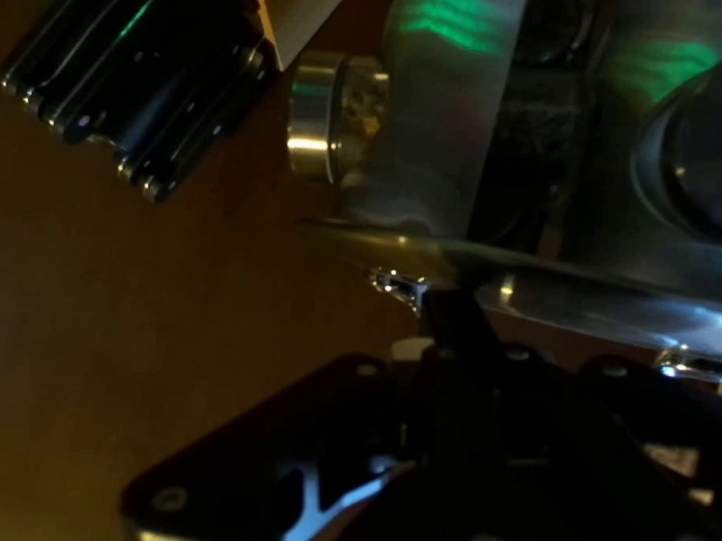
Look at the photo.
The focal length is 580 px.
**Looking at this photo, what's the depth of pixel column 132, row 420? I need it in mm.**
405mm.

**Which is closer: pixel column 14, row 27, pixel column 681, row 159?**
Pixel column 681, row 159.

**Need depth of pixel column 282, row 225 from the camera. I need it in mm.**
405mm.

